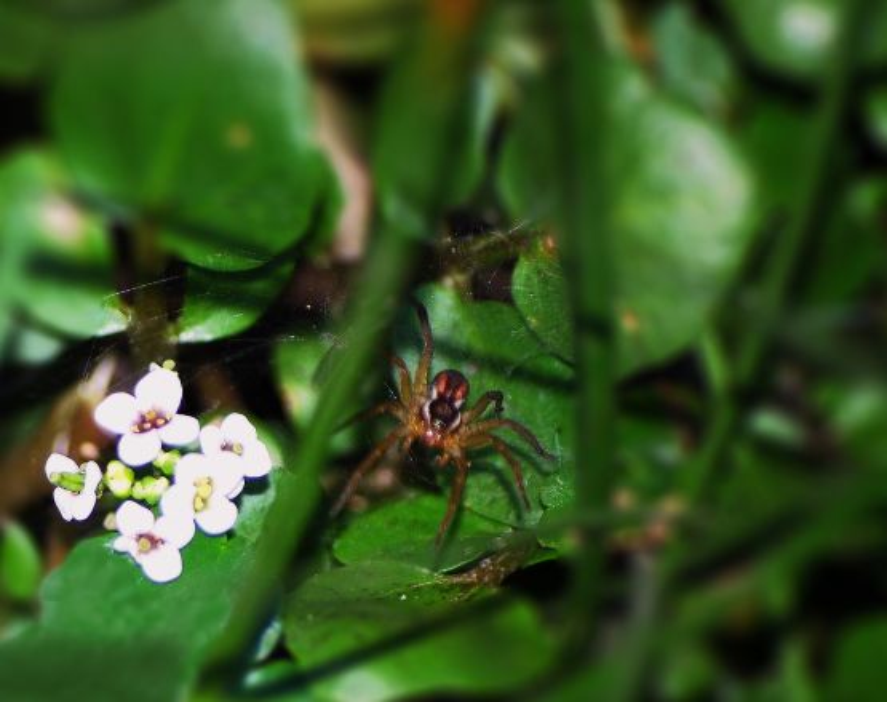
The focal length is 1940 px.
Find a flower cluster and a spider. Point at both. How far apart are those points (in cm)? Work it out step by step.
Flower cluster: pixel (162, 472), depth ≈ 16.6 cm
Spider: pixel (440, 424), depth ≈ 16.7 cm
Offset in the image plane ≈ 2.4 cm
Depth offset = 16.7 - 16.6 = 0.1 cm
Distance = √(offset in the image plane² + depth offset²) = √(2.4² + 0.1²) = 2.4 cm
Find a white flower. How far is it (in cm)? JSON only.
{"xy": [147, 418], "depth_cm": 16.6}
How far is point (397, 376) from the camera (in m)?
0.169
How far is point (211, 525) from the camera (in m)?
0.165
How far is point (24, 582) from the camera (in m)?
0.241
